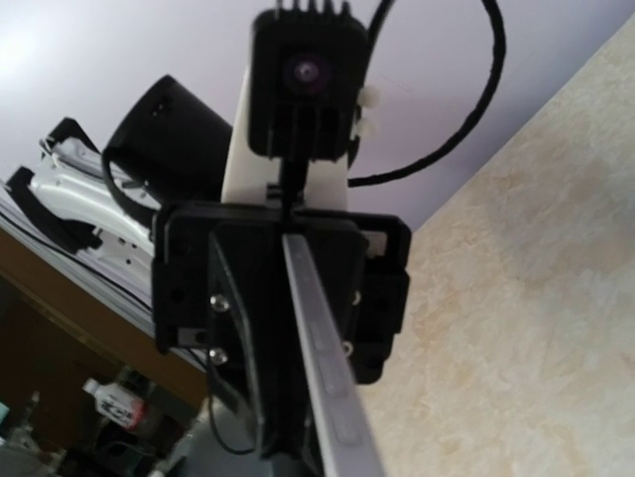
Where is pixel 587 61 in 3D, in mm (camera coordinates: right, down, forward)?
(365, -236, 602)

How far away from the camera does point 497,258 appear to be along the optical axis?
0.512 metres

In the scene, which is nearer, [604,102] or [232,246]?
[232,246]

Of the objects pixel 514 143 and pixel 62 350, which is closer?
pixel 514 143

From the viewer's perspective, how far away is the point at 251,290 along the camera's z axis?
151 millimetres

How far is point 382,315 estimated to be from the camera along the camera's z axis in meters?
0.210

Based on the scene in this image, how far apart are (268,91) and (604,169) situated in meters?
0.414

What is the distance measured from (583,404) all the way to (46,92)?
799 millimetres

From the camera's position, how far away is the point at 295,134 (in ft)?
0.537

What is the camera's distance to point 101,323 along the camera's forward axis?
172.0cm

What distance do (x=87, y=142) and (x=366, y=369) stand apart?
374 mm

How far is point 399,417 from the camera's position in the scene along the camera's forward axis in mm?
478

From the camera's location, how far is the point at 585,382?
32.1 centimetres

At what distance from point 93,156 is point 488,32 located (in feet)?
1.714

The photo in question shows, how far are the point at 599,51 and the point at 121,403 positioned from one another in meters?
1.063

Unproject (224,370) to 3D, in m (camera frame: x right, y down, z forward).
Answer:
(-0.032, 0.047, 0.177)

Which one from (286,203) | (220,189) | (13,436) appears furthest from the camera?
(13,436)

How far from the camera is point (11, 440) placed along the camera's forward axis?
2.862m

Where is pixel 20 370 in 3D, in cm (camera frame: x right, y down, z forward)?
(-227.3, 101.9, 354.2)

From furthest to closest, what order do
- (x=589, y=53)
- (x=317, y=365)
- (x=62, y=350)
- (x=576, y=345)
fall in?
(x=62, y=350) > (x=589, y=53) > (x=576, y=345) > (x=317, y=365)

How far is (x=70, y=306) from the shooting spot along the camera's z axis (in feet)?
5.530

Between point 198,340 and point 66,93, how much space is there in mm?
661
